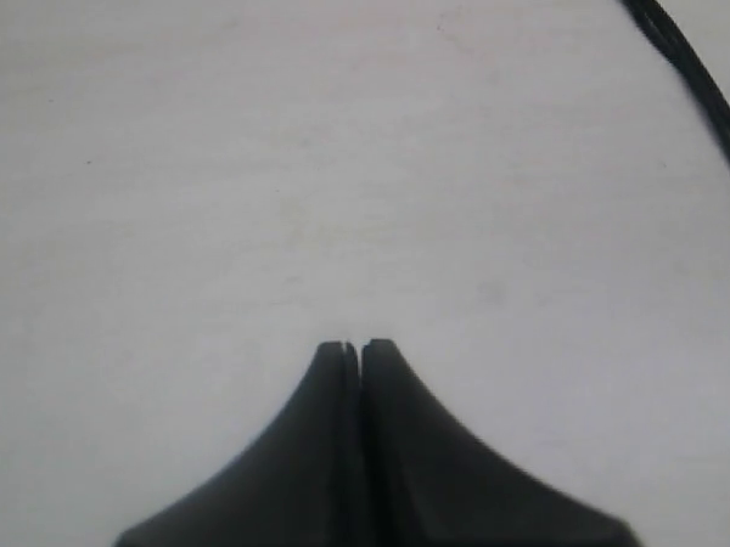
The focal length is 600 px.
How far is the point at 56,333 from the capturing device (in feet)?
1.286

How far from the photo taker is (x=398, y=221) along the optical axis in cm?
43.2

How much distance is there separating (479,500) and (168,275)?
1.238 feet

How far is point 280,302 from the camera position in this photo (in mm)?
407

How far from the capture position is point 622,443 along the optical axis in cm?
38.6

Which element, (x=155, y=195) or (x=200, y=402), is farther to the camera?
(x=155, y=195)

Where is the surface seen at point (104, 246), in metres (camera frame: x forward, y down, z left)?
(0.415, -0.019, 0.181)

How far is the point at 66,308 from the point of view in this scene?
399 millimetres

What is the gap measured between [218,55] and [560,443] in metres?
0.381

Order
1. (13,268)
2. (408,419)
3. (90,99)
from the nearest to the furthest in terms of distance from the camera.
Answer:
(408,419) → (13,268) → (90,99)

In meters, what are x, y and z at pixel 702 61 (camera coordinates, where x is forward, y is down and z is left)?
(0.492, -0.173, -0.275)

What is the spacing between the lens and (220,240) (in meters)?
0.421

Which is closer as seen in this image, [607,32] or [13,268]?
[13,268]

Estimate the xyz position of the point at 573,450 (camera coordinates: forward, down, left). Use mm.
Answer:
(382, 110, -130)

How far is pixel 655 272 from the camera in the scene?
427 mm

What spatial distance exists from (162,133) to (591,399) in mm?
357

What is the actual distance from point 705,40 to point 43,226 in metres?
0.538

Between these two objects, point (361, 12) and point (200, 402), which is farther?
point (361, 12)

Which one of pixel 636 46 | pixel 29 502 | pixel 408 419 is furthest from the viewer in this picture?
pixel 636 46

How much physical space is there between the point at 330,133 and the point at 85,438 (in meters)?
0.267

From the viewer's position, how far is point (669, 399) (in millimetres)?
397

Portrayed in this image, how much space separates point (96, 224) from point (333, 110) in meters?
0.194

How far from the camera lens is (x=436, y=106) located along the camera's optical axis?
0.468 metres
